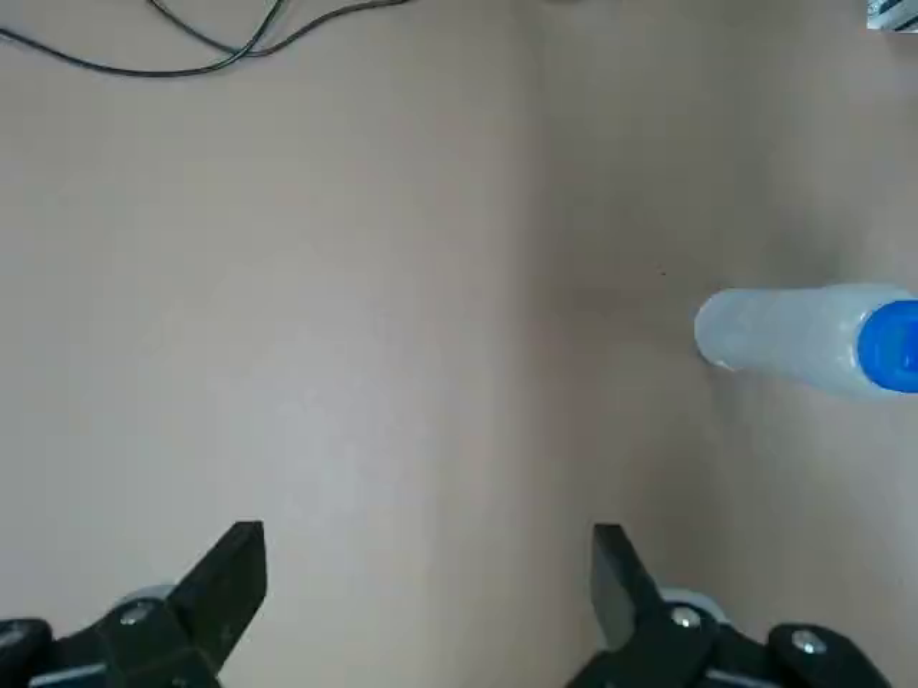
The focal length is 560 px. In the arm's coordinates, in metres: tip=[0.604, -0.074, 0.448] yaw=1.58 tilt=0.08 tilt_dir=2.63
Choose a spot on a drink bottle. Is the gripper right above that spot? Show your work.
Drink bottle: at (811, 340)
Going straight down, the gripper lands at: (444, 374)
Error right in the picture ≈ 0.272 m
Error up in the picture ≈ 0.043 m
Picture right, in the arm's axes = (cos(yaw), sin(yaw)) = (cos(1.58), sin(1.58)) = (-0.009, 1.000)
Picture up, in the arm's axes = (-sin(yaw), cos(yaw)) = (-1.000, -0.009)
Move = error right × picture right + error up × picture up = 0.272 × (-0.009, 1.000) + 0.043 × (-1.000, -0.009) = (-0.045, 0.272) m
New position = tip + move = (0.604, -0.074) + (-0.045, 0.272) = (0.559, 0.198) m
Length of the move = √((-0.045)² + 0.272²) = 0.276 m
Lined up (within 0.02 m)? 0.276 ≥ 0.02, so no
